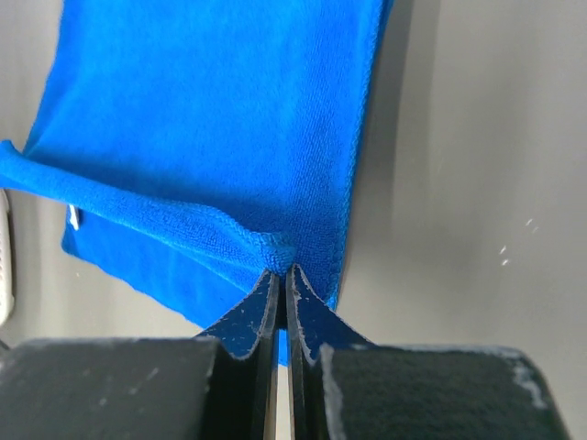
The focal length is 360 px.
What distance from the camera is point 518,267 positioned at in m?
0.148

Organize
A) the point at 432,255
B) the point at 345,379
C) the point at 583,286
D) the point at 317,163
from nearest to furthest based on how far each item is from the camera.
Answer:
the point at 345,379 → the point at 583,286 → the point at 432,255 → the point at 317,163

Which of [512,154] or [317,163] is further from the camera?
[317,163]

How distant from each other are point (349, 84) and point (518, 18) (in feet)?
0.238

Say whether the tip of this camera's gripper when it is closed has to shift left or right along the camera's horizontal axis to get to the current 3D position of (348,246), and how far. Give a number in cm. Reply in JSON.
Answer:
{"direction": "right", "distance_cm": 3.2}

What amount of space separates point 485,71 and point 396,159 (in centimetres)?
5.1

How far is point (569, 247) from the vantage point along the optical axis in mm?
138

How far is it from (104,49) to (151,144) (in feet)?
0.330

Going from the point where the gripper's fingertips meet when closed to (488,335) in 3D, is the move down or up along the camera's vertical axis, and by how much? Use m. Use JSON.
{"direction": "down", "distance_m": 0.029}

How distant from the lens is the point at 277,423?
8.0cm

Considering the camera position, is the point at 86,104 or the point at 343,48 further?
the point at 86,104

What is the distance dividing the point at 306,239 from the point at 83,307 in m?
0.282

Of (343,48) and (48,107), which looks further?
(48,107)

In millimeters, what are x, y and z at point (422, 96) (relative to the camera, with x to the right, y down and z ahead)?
(59, -58, 163)

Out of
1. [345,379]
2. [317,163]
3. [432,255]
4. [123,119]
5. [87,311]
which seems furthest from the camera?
[87,311]

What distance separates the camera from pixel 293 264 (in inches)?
5.62

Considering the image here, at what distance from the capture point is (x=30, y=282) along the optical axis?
1.360ft

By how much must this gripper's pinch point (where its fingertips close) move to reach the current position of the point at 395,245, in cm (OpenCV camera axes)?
(5.4, -0.9, 2.6)

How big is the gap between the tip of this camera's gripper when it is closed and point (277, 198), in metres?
0.061

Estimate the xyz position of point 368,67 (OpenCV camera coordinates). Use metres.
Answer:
(0.036, -0.075, 0.171)

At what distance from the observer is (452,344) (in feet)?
0.540

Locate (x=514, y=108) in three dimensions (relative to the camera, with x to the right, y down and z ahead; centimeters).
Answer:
(8.9, -4.6, 14.4)

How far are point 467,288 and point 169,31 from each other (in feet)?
0.801

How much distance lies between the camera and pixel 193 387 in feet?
0.102

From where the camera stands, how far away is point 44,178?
0.269 metres

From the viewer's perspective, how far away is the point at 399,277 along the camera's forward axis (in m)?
0.176

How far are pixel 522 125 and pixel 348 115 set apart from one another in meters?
0.075
